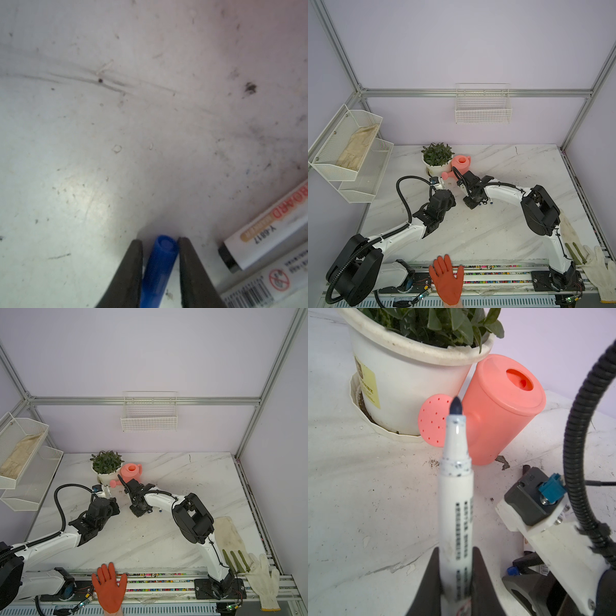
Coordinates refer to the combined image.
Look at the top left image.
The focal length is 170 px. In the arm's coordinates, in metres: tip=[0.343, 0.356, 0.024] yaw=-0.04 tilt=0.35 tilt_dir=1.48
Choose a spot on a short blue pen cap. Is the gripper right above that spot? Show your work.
Short blue pen cap: pixel (160, 263)
Where the gripper would land: (157, 247)
Offset right in the picture ≈ 0.001 m
Offset up in the picture ≈ -0.003 m
Picture right, in the arm's axes = (cos(yaw), sin(yaw)) = (cos(-0.04), sin(-0.04)) = (0.999, -0.040)
Picture up, in the arm's axes = (-sin(yaw), cos(yaw)) = (0.040, 0.999)
Move = offset right · picture right + offset up · picture up = 0.001 · (0.999, -0.040) + (-0.003) · (0.040, 0.999) = (0.001, -0.003) m
Target = tip + move = (0.343, 0.356) + (0.001, -0.003) = (0.344, 0.353) m
Length of the move = √(0.001² + (-0.003)²) = 0.003 m
Lined up (within 0.02 m)? 0.003 < 0.02, so yes
